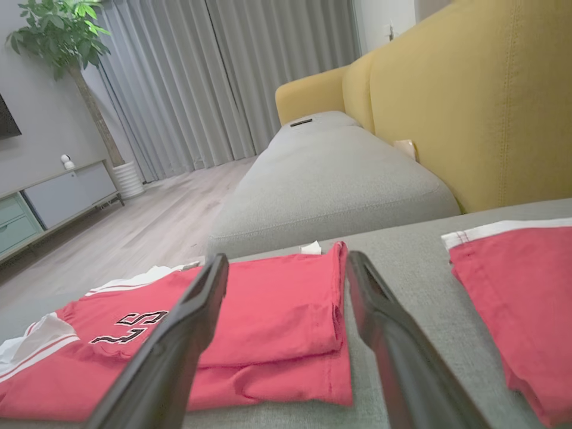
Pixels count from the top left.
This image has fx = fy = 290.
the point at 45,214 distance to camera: 2.11 m
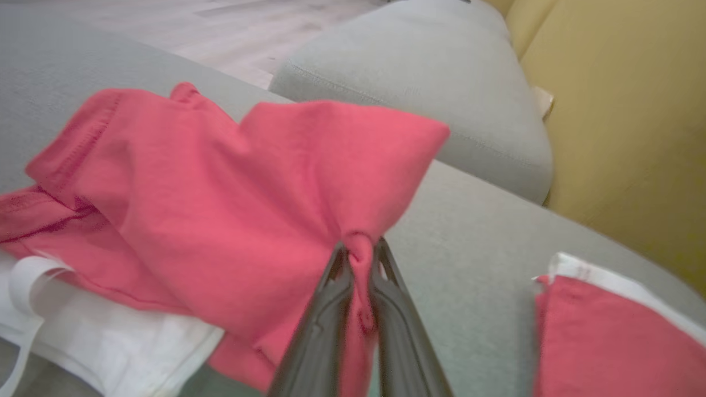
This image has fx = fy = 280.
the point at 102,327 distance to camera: 0.10 m
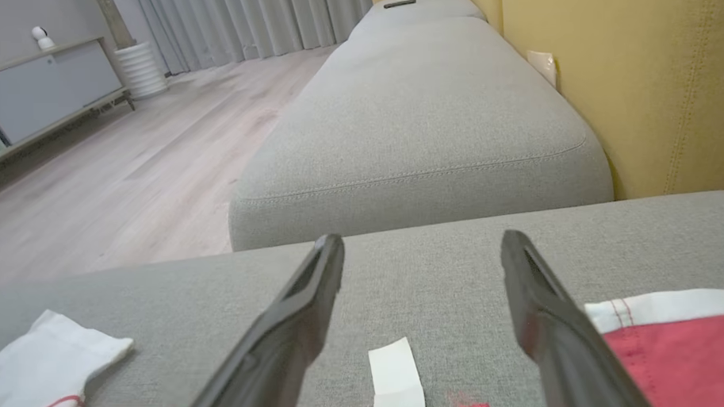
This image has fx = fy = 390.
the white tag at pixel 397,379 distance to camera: 0.21 m
